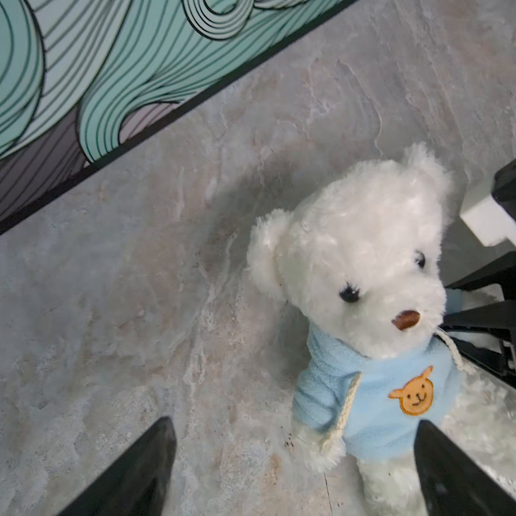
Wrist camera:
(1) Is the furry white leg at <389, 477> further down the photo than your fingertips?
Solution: yes
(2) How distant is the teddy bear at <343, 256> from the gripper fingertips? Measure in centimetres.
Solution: 11.5
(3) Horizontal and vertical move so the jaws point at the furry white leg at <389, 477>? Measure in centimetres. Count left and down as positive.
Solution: -8.4, +17.3
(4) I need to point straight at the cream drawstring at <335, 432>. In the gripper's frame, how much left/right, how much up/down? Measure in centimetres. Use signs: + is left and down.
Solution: -3.2, +10.8
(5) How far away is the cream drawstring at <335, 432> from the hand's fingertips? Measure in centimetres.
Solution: 13.6
